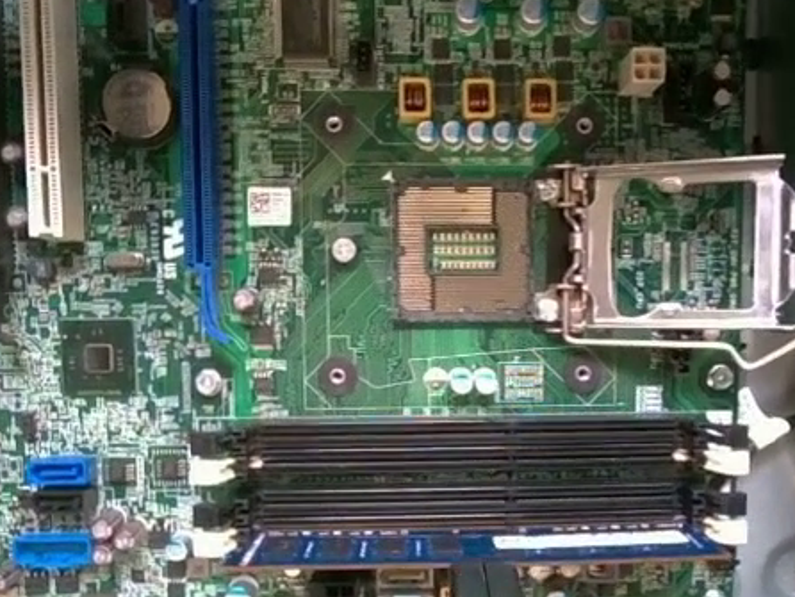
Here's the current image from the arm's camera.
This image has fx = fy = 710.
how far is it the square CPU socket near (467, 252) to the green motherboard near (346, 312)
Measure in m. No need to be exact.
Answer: Approx. 0.04 metres.
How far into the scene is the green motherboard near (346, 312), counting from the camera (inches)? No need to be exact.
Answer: Approx. 8 inches.
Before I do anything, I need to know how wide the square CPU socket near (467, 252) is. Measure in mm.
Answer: Approx. 39 millimetres.
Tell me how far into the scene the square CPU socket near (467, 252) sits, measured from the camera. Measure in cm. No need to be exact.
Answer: Approx. 21 centimetres.
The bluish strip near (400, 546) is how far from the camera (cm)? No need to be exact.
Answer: Approx. 20 centimetres.
